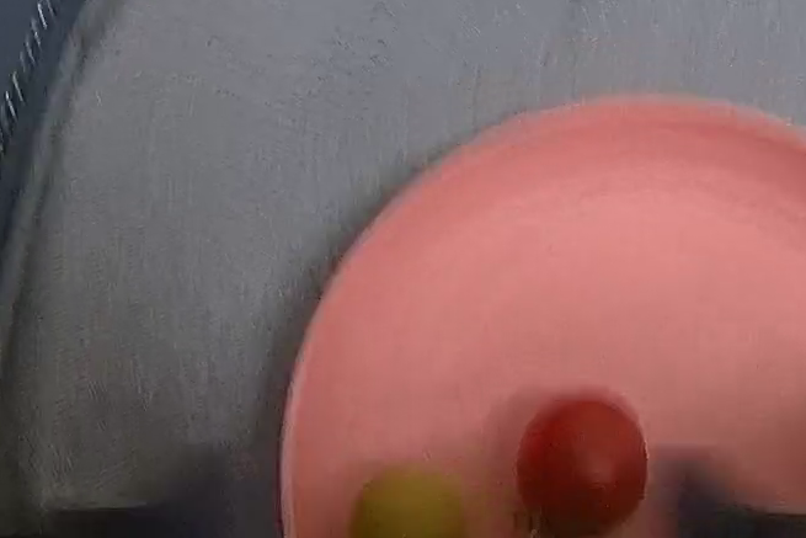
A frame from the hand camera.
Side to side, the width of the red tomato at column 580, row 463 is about 3 cm.
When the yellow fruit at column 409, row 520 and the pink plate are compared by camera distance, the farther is the pink plate.
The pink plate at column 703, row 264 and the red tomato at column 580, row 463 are 7 cm apart.
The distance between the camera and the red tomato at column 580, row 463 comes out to 20 cm.
